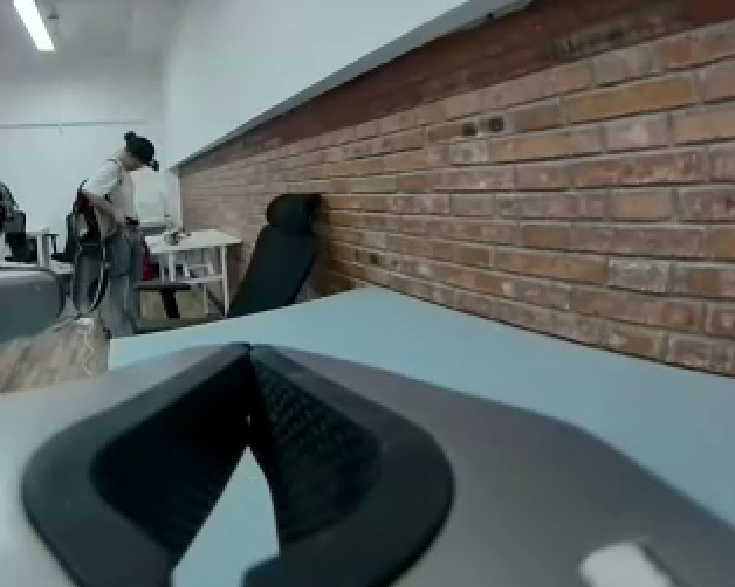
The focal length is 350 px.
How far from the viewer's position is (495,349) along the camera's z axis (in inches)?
29.36

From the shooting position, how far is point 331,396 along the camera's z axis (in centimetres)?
8.6

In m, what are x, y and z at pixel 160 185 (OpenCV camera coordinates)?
(-2.445, -1.188, 3.602)

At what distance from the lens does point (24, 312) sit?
9.4 cm

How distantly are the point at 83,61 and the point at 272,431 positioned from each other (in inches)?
196.81

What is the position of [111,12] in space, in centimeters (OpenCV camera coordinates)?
(-246.3, -270.4, 212.1)

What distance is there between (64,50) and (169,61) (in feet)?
5.292

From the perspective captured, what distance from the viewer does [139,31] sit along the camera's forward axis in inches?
101.60

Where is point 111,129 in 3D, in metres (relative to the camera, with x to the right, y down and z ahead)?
(-3.039, -1.831, 3.169)

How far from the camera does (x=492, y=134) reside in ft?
2.381

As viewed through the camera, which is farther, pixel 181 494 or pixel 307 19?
pixel 307 19

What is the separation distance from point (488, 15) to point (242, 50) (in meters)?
1.205

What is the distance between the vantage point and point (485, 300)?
867mm

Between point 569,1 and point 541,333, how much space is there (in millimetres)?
635

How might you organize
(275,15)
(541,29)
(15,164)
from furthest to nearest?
(15,164) > (275,15) > (541,29)

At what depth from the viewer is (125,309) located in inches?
82.86

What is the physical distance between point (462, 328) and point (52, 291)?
0.811 metres

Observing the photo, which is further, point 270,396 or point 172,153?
point 172,153

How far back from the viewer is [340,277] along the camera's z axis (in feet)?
4.328

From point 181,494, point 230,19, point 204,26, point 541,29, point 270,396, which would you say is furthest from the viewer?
point 204,26

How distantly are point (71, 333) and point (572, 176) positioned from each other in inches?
124.03

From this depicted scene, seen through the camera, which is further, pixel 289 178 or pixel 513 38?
pixel 289 178

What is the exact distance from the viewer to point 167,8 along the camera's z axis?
2293mm
